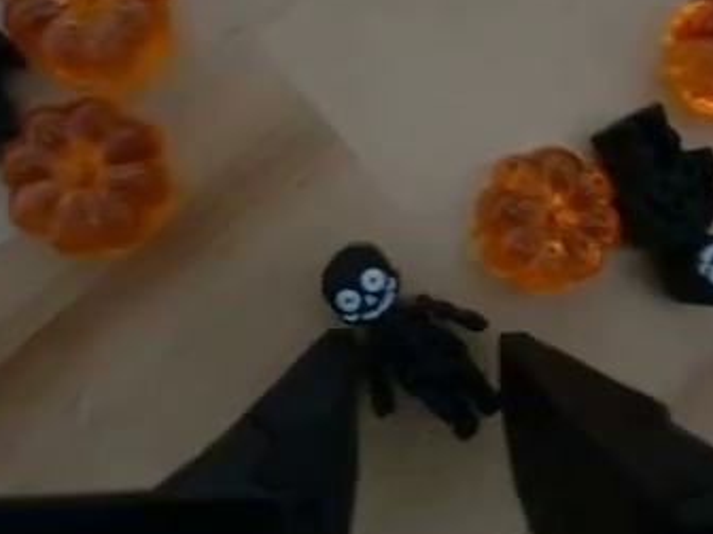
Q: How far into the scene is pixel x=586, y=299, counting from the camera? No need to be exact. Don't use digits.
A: one hundred eighteen millimetres
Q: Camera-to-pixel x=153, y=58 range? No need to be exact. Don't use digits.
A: one hundred five millimetres
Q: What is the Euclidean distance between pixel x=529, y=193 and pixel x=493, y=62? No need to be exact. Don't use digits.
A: twenty-three millimetres
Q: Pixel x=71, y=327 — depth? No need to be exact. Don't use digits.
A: one hundred seven millimetres
